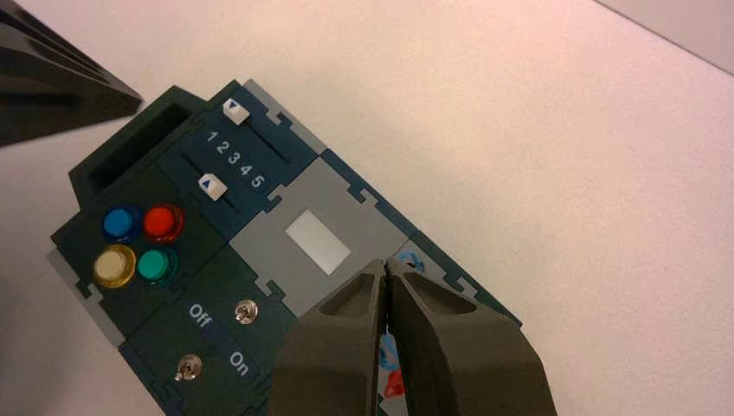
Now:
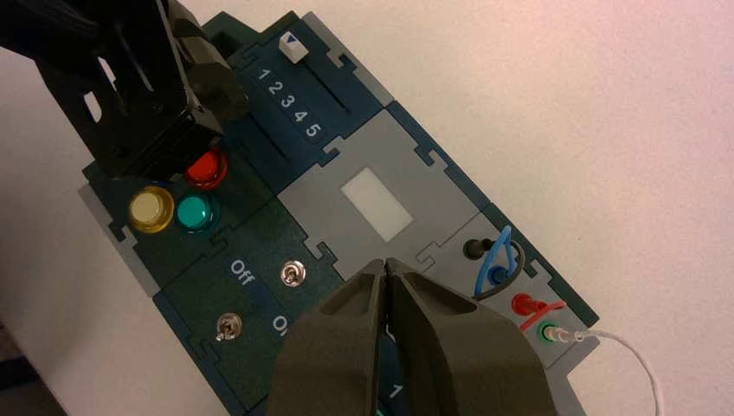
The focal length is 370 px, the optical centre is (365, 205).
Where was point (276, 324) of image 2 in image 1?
[233, 360]
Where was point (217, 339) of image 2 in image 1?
[179, 380]
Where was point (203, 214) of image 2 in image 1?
[162, 265]
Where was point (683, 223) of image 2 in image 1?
[607, 229]
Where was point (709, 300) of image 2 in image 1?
[637, 297]
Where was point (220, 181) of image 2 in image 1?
[176, 234]
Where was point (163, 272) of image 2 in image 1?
[127, 323]
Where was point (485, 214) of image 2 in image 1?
[413, 241]
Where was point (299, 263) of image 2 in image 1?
[251, 302]
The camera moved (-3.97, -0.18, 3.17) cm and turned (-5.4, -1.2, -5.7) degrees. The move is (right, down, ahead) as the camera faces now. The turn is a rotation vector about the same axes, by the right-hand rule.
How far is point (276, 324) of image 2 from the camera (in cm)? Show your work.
Match in image 1: (233, 360)
Lens distortion: small
With the camera's turn undone = (233, 360) rotated by (5.4, 1.2, 5.7) degrees = (233, 307)
Parallax in x = 233 - 276 = -43 px
Pixels from centre = 233 - 365 = -132 px
Depth = (focal length * move right - pixels from centre * move ahead) / parallax = (370 * (-3.97) - (-132) * 3.17) / (-43) = (-1468.9 - (-418.44)) / (-43) = -1050.46 / (-43) = 24.4 cm
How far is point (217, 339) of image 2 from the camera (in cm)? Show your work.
Match in image 1: (179, 380)
Lens distortion: small
With the camera's turn undone = (179, 380) rotated by (5.4, 1.2, 5.7) degrees = (181, 320)
Parallax in x = 181 - 217 = -36 px
Pixels from centre = 181 - 365 = -184 px
Depth = (focal length * move right - pixels from centre * move ahead) / parallax = (370 * (-3.97) - (-184) * 3.17) / (-36) = (-1468.9 - (-583.28)) / (-36) = -885.62 / (-36) = 24.6 cm
